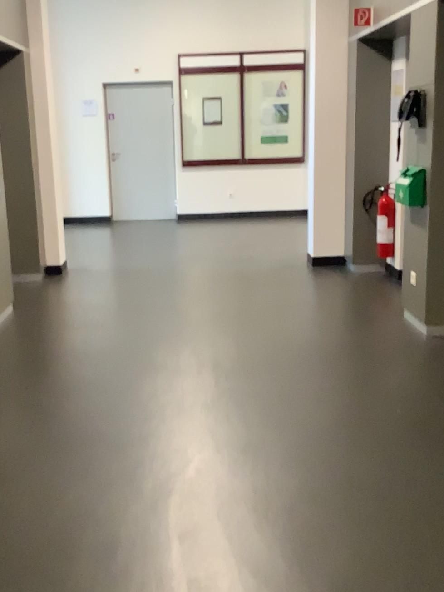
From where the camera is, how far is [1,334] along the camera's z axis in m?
4.94

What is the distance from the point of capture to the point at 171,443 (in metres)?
3.24

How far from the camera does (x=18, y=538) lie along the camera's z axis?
252 cm

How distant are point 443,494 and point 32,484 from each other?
5.32ft

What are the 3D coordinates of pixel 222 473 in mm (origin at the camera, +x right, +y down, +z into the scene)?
(1, 727, 2961)

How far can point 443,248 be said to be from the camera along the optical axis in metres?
4.64

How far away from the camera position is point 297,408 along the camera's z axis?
3618 millimetres

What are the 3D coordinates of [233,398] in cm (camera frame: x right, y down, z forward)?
(6, 53, 375)

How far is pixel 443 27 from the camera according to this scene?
4403 mm

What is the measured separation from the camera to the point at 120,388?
3.91 metres

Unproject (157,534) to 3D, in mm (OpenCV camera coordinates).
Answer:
(-226, 840, 2540)

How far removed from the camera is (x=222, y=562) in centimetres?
239

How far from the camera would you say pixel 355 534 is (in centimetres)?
253
